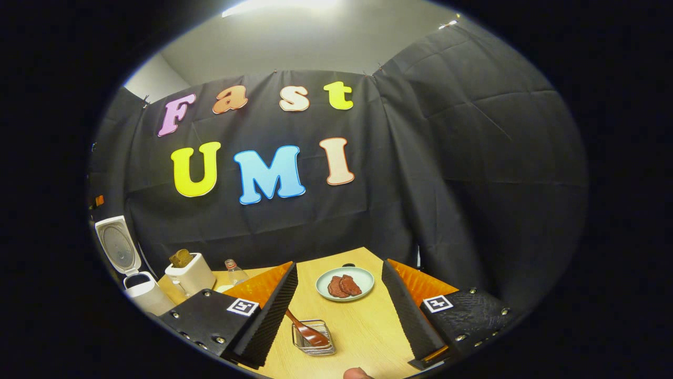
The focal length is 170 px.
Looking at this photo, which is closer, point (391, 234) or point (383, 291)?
point (383, 291)

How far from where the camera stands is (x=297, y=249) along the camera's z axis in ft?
2.757

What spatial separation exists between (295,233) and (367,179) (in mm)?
537

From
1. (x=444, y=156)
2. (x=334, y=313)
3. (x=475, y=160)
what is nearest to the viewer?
(x=334, y=313)

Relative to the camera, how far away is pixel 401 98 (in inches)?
33.31

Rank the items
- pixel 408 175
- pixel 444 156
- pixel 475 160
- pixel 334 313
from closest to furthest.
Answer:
pixel 334 313 < pixel 475 160 < pixel 444 156 < pixel 408 175

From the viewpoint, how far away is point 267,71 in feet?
2.695

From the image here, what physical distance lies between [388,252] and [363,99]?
1.128 metres

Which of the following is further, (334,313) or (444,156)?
(444,156)

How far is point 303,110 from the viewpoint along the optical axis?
88.7cm

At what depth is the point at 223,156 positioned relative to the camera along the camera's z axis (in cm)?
72.6

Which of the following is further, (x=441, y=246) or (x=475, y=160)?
(x=441, y=246)

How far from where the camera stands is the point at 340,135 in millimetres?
951

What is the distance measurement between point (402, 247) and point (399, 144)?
656 mm

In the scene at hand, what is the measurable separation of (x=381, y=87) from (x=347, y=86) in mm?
242

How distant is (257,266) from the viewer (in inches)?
29.96

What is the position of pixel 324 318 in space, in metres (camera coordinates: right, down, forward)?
(-0.038, 0.390, 0.339)

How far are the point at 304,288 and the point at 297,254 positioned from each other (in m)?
0.349

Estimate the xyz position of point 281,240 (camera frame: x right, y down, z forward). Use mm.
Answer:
(-297, 289, 817)

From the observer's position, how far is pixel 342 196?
3.058ft

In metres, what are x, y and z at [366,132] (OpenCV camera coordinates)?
(0.174, -0.414, 0.984)

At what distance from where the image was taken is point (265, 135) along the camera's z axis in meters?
0.813

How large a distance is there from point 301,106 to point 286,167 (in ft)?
1.460
